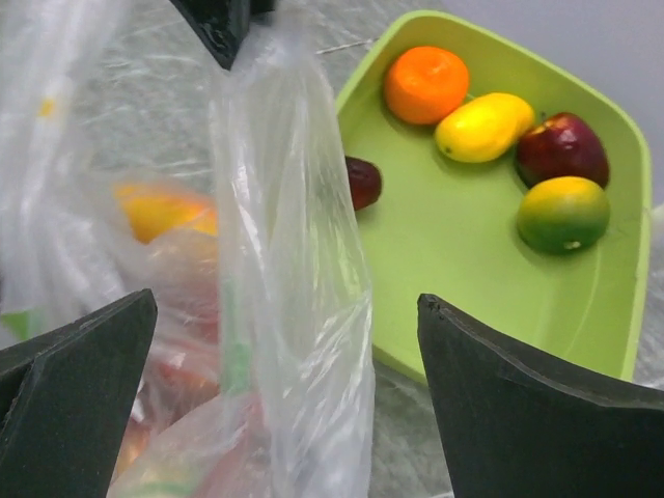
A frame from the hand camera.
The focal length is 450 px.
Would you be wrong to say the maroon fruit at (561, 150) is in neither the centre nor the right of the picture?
Yes
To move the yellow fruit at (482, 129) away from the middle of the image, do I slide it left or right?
Right
